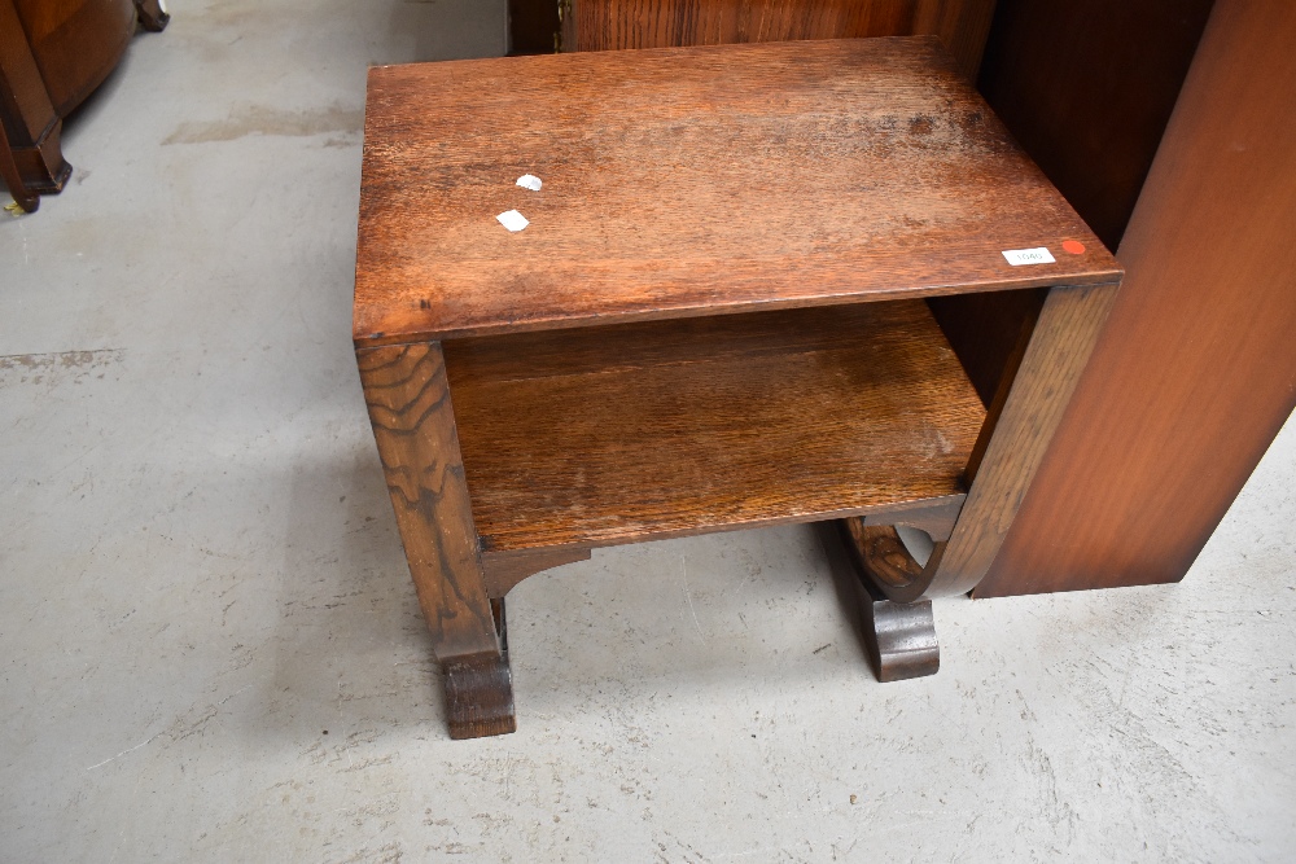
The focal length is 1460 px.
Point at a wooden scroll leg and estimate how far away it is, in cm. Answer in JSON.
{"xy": [441, 533], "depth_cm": 127.7}
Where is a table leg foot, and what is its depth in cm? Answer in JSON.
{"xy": [884, 615], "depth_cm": 153.8}
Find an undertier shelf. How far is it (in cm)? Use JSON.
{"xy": [709, 421], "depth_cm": 140.3}
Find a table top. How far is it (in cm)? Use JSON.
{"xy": [691, 187], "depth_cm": 123.8}
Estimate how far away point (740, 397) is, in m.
1.426
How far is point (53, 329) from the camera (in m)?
1.944
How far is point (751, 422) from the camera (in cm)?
140.2
